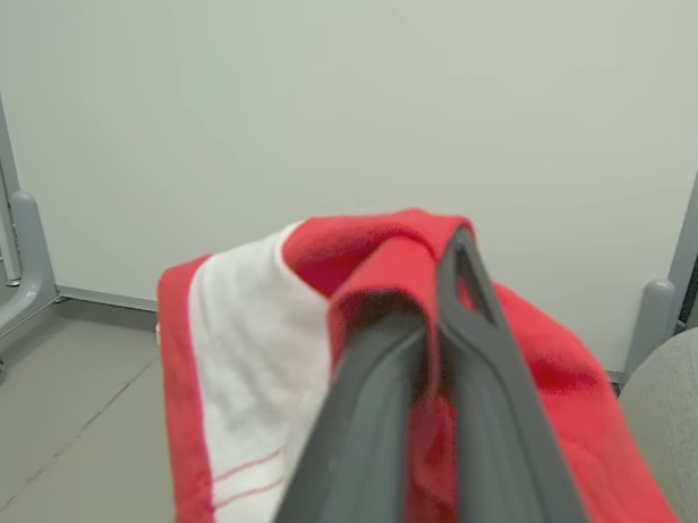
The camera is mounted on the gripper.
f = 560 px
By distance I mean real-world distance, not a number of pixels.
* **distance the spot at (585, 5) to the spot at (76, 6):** 63.4 cm
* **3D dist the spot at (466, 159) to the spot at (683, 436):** 41.7 cm
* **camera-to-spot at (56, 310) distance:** 105.8 cm
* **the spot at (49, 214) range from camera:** 91.8 cm
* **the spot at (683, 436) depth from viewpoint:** 36.0 cm
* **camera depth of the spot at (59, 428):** 81.7 cm
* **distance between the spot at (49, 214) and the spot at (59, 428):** 32.1 cm
